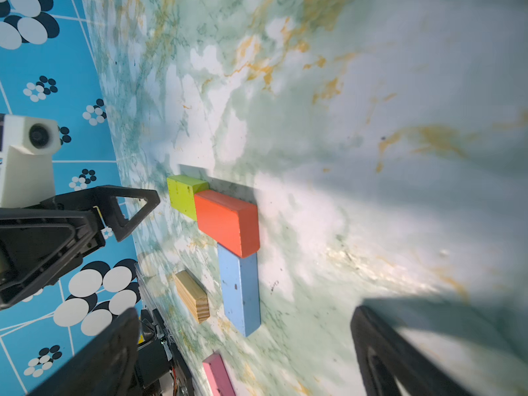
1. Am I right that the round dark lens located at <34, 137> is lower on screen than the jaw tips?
No
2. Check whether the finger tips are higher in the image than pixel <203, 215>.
No
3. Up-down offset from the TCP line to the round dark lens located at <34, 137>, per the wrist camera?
Up by 0.040 metres
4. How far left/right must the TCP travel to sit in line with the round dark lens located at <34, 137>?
Left by 0.195 metres
